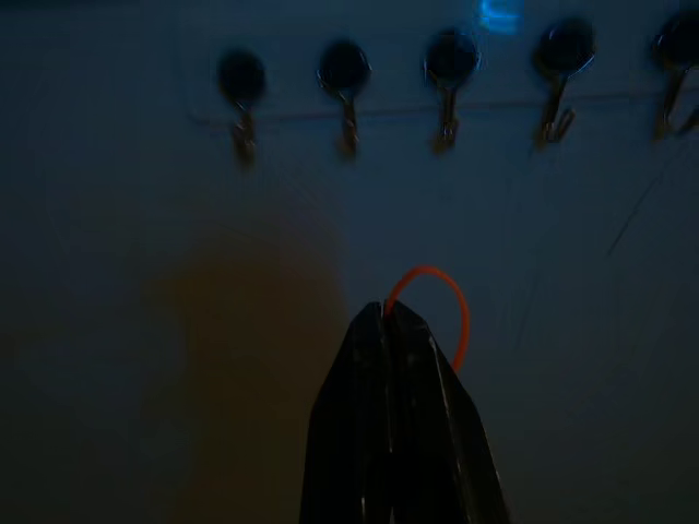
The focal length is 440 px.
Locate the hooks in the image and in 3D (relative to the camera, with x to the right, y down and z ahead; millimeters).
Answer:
(346, 88), at (-2, -76, 188)

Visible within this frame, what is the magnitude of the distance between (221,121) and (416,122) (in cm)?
8.7

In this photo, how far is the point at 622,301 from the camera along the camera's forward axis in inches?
8.05

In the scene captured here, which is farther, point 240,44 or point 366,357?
point 240,44

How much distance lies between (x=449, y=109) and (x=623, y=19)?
0.076 meters

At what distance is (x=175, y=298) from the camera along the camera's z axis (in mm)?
221

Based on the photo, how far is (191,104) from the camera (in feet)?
0.646

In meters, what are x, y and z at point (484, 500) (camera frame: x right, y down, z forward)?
(0.020, 0.035, 0.064)

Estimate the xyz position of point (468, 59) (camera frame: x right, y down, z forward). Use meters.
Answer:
(0.049, -0.086, 0.182)

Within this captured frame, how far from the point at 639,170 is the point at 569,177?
0.030 meters

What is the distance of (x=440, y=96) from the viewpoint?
18.9 centimetres

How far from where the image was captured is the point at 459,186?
196 mm

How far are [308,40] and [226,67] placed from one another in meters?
0.038

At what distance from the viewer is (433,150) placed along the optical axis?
0.635 feet

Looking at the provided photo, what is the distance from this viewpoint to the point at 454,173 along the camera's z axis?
19.5 centimetres

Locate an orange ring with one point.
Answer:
(436, 296)

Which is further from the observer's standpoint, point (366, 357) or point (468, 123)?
point (468, 123)

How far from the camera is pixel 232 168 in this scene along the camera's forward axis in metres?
0.202
